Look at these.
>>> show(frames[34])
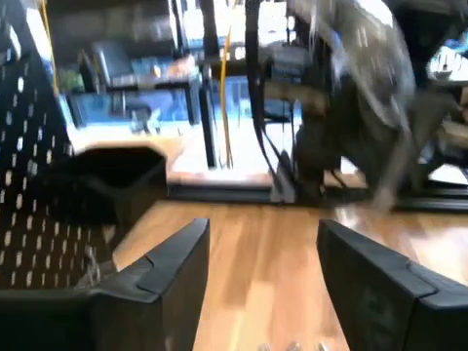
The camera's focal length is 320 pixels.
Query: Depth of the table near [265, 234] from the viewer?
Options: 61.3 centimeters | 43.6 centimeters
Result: 61.3 centimeters
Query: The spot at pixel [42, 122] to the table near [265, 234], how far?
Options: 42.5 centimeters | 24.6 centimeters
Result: 42.5 centimeters
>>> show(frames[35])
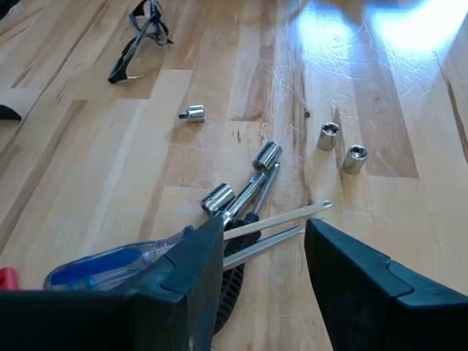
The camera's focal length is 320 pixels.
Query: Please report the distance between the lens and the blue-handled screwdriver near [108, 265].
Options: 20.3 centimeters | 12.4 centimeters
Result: 20.3 centimeters
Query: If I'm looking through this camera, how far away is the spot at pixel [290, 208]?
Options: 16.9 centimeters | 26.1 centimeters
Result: 26.1 centimeters
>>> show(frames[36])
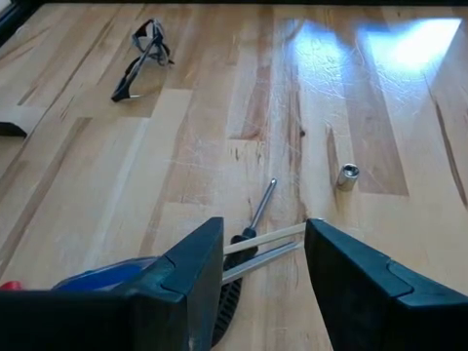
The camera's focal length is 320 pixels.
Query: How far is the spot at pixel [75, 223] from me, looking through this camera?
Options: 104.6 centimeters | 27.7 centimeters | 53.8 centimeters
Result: 27.7 centimeters
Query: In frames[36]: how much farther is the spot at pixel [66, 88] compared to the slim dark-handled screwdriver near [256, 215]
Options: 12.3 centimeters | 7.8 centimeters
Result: 12.3 centimeters
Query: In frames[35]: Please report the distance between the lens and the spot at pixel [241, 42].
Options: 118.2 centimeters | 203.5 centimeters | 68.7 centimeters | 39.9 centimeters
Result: 39.9 centimeters
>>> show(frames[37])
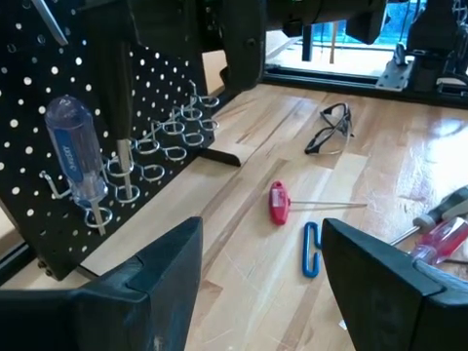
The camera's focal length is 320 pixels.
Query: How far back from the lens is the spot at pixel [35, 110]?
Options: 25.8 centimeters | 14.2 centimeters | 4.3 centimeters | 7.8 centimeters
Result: 25.8 centimeters
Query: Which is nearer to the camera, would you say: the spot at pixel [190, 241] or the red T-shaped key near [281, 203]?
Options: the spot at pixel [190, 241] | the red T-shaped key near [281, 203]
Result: the spot at pixel [190, 241]
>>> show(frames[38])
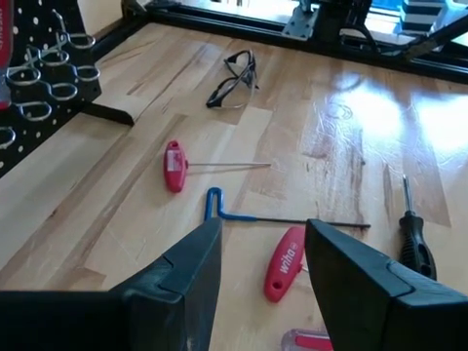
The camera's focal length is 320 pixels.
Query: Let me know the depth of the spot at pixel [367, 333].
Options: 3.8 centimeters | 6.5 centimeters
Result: 6.5 centimeters
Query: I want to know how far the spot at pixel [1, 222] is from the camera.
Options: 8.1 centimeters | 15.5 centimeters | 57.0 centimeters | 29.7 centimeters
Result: 29.7 centimeters
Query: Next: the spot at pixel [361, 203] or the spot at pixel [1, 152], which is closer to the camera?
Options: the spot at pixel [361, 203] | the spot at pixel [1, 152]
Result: the spot at pixel [1, 152]
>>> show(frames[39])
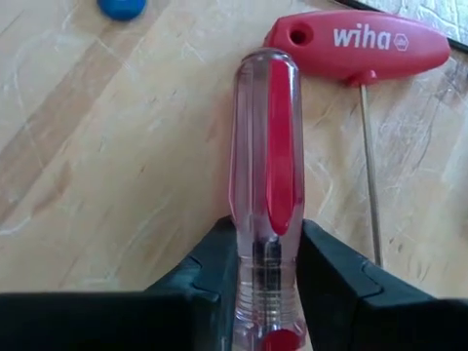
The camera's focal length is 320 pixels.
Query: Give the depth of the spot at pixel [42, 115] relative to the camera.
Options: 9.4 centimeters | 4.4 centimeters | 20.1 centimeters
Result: 9.4 centimeters
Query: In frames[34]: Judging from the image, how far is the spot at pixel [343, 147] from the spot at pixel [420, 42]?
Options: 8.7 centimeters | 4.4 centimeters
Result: 8.7 centimeters
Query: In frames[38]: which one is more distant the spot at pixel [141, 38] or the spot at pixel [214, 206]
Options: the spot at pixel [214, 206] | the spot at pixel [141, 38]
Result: the spot at pixel [141, 38]
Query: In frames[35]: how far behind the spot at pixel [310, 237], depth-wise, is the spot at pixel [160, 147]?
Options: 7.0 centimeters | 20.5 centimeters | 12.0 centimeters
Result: 20.5 centimeters
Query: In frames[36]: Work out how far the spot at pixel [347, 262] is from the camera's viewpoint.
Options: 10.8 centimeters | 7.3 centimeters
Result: 7.3 centimeters
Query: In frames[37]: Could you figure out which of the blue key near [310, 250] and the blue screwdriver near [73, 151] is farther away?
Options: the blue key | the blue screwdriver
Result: the blue key
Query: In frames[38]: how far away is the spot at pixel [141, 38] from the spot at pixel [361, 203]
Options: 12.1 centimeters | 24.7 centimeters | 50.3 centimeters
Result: 50.3 centimeters
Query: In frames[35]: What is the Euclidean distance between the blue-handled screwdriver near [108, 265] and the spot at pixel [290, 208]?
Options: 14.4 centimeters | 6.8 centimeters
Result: 14.4 centimeters
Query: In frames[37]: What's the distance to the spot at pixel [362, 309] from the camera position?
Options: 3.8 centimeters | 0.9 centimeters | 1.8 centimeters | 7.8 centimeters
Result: 7.8 centimeters
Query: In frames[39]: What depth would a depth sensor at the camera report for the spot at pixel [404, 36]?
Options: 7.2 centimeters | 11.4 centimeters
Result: 11.4 centimeters
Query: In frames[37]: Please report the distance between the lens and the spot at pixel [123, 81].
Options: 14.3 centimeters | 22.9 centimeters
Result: 22.9 centimeters
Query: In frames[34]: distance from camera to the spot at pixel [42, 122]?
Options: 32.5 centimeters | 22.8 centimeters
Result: 32.5 centimeters
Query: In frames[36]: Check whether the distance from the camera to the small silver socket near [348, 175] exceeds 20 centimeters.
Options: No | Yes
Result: Yes
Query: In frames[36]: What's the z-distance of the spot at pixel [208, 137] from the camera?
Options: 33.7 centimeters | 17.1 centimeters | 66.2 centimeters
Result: 33.7 centimeters
